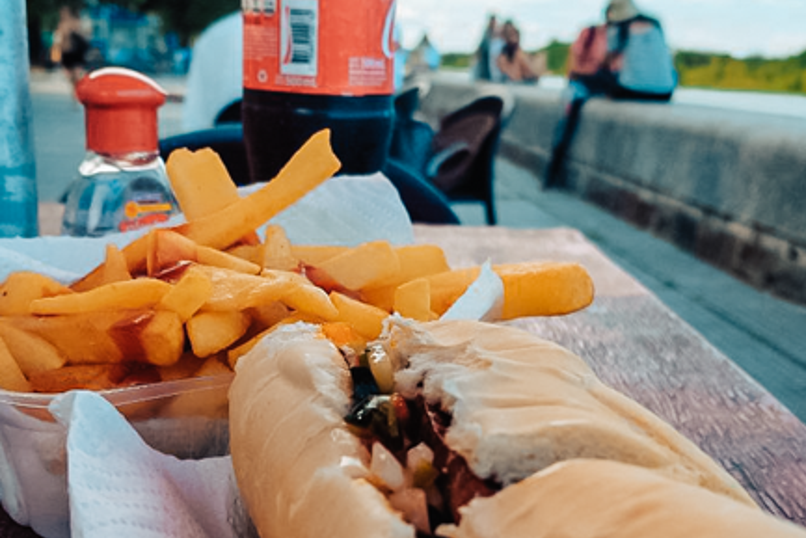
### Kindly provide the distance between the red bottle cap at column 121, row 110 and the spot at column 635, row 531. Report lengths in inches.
roughly 11.8 inches

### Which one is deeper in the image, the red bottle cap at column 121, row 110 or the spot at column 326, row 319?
the red bottle cap at column 121, row 110

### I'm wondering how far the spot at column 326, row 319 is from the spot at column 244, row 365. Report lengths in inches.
roughly 1.2 inches

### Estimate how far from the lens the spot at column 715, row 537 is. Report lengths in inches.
roughly 10.9 inches

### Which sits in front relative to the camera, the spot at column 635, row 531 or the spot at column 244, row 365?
the spot at column 635, row 531

